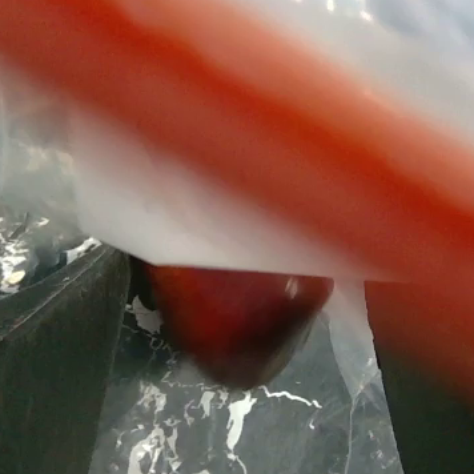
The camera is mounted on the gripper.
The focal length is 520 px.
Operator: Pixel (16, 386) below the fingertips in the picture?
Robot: Yes.
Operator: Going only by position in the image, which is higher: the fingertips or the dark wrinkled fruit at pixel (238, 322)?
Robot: The fingertips.
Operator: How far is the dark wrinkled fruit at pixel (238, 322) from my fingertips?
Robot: 2 centimetres.
